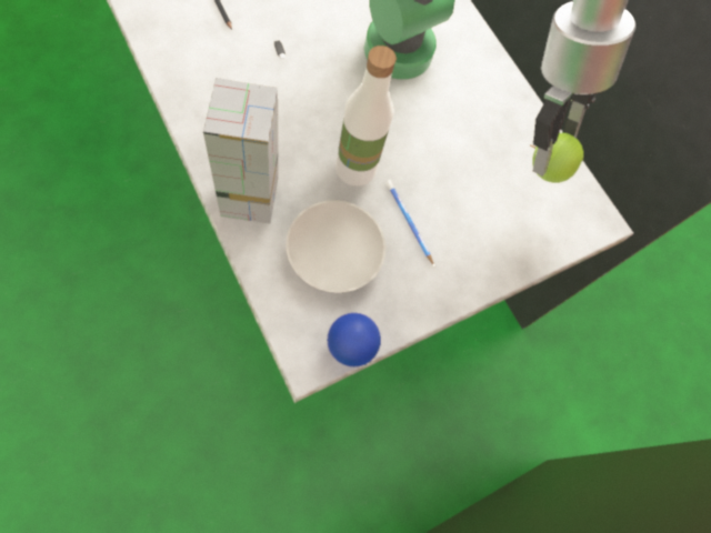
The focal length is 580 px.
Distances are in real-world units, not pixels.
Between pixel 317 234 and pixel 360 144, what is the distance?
0.451 ft

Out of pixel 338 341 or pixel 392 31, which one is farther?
pixel 392 31

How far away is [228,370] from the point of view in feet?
4.705

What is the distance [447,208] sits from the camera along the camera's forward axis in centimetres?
83.8

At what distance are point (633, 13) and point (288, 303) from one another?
673mm

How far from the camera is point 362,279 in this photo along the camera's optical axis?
764mm

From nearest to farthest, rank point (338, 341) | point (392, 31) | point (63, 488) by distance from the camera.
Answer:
point (338, 341), point (392, 31), point (63, 488)

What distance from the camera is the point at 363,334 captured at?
0.686m

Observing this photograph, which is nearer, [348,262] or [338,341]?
[338,341]

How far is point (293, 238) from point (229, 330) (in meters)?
0.763

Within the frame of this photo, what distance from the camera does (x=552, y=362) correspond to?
1545 mm

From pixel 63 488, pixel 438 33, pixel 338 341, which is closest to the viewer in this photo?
pixel 338 341

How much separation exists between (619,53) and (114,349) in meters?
1.264

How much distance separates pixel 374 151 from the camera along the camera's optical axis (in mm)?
756

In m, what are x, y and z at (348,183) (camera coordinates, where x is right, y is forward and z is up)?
(-0.010, 0.832, 0.118)

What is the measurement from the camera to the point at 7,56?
1.682m

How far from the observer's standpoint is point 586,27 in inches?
22.40

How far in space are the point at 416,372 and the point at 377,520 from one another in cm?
36.2

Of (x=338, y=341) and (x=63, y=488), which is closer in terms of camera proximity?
(x=338, y=341)

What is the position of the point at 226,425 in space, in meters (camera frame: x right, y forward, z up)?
(-0.308, 1.386, -0.380)

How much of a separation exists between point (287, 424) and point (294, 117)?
814 mm

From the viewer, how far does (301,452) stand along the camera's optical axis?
4.545 feet

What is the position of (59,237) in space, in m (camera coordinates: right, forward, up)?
(-0.765, 1.505, 0.076)
